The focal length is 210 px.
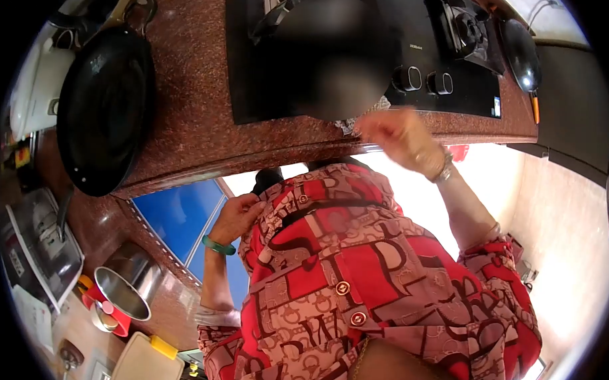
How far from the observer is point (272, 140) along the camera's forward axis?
35.7 centimetres

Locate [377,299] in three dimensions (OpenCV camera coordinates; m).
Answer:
(0.059, 0.090, 0.144)

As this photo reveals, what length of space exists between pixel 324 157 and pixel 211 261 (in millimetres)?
278

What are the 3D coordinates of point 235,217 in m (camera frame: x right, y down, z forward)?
(-0.116, 0.047, 0.331)

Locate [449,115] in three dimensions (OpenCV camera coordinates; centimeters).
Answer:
(35.6, -18.5, 38.9)

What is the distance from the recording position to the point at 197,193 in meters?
1.053

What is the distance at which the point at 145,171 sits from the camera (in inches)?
12.71

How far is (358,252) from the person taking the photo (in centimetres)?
17.5

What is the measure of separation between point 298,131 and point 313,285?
27.3 centimetres

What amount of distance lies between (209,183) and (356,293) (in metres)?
1.041

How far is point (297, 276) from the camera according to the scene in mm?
180

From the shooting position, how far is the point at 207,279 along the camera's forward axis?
29.4cm

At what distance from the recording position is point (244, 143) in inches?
13.79

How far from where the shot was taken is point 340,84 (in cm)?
31.1

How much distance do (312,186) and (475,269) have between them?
10.46 inches

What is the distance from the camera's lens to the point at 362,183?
327 millimetres

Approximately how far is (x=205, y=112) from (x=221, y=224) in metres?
0.202
